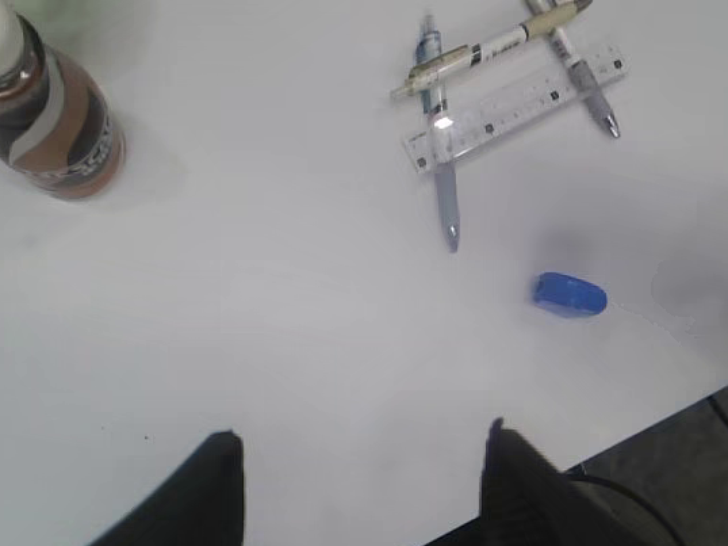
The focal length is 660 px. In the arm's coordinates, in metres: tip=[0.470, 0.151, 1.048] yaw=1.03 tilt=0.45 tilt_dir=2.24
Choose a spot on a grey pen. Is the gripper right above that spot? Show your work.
Grey pen: at (429, 37)
Going straight down, the gripper lands at: (278, 378)
Gap right in the image ≈ 0.091 m
Gap up in the image ≈ 0.213 m
Image right, in the arm's axes = (cos(yaw), sin(yaw)) = (cos(1.03), sin(1.03)) = (0.515, 0.857)
Image up, in the arm's axes = (-sin(yaw), cos(yaw)) = (-0.857, 0.515)
Move = gap right · image right + gap up · image up = 0.091 · (0.515, 0.857) + 0.213 · (-0.857, 0.515) = (-0.136, 0.188) m
New position = tip + move = (0.470, 0.151) + (-0.136, 0.188) = (0.334, 0.339) m
Length of the move = √((-0.136)² + 0.188²) = 0.232 m
Lined up (within 0.02 m)? 0.232 ≥ 0.02, so no
